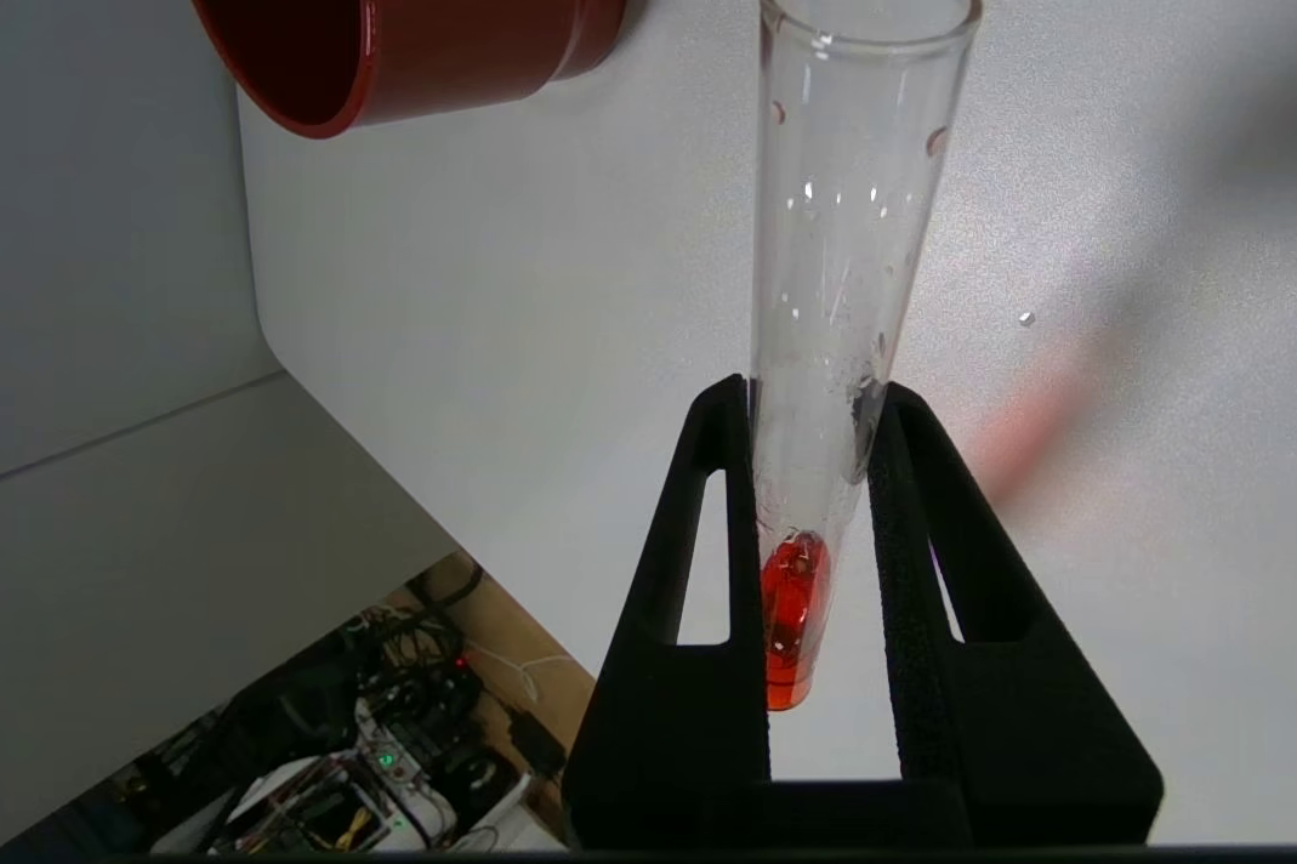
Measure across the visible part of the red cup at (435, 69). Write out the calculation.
True size ≈ 9.7 cm
Edge pixels: (228, 69), (589, 69)
Size in pixels = 589 - 228 = 361 px
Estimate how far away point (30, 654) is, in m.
0.504
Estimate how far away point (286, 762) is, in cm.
225.5
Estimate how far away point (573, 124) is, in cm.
27.3
